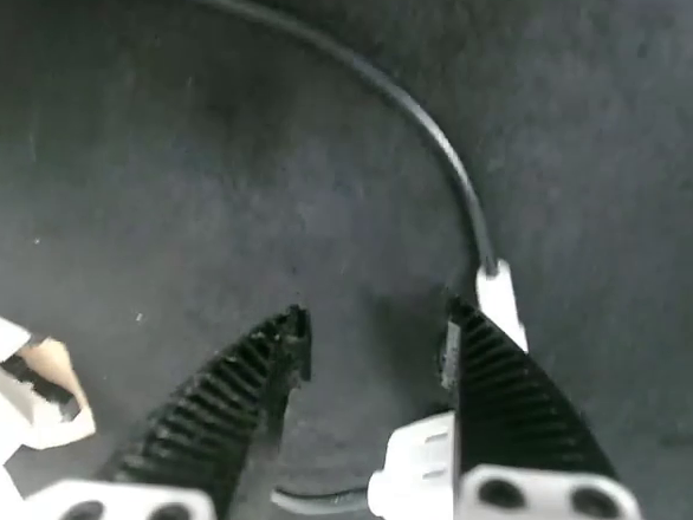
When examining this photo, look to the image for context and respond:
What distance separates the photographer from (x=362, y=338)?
171mm

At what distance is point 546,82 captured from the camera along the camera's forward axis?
113 millimetres

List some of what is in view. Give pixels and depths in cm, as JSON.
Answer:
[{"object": "small white plug", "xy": [498, 296], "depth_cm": 14.2}]

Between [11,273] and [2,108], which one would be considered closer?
[2,108]

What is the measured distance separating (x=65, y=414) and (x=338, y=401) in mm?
147

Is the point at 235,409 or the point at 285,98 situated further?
the point at 285,98

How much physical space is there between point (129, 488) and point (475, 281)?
0.099m

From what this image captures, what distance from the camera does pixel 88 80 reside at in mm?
147

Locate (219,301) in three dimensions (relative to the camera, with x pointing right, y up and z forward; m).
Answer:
(-0.043, -0.014, 0.181)

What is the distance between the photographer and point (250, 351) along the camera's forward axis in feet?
0.371

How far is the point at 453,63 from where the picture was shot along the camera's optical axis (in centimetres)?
11.6

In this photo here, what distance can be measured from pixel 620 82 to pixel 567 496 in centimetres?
8.1

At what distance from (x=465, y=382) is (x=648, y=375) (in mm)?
74

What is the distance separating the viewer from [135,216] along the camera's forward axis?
17.1cm

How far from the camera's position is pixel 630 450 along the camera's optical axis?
0.536 ft

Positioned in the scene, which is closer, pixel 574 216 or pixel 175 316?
pixel 574 216

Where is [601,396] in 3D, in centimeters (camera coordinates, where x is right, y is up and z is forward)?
(7.3, -3.9, 15.5)

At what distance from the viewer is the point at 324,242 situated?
0.154 metres
